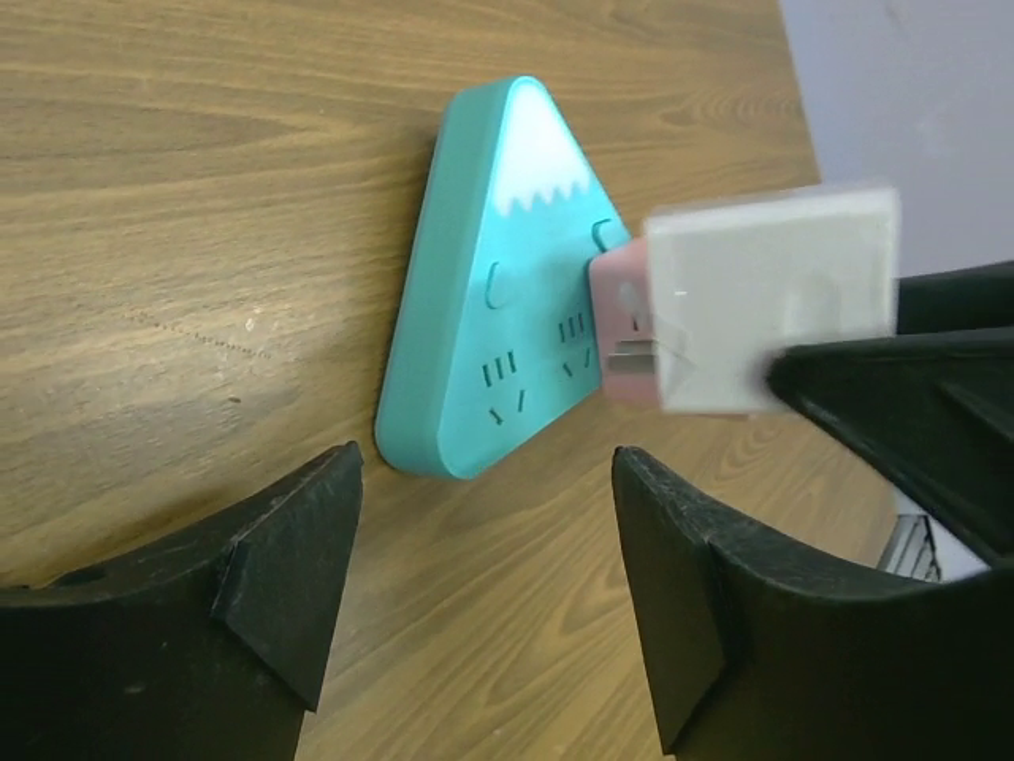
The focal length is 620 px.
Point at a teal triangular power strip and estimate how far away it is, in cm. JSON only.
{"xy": [495, 355], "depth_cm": 19.9}
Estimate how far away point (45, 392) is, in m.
0.143
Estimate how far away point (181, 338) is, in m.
0.166
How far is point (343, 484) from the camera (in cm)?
13.5
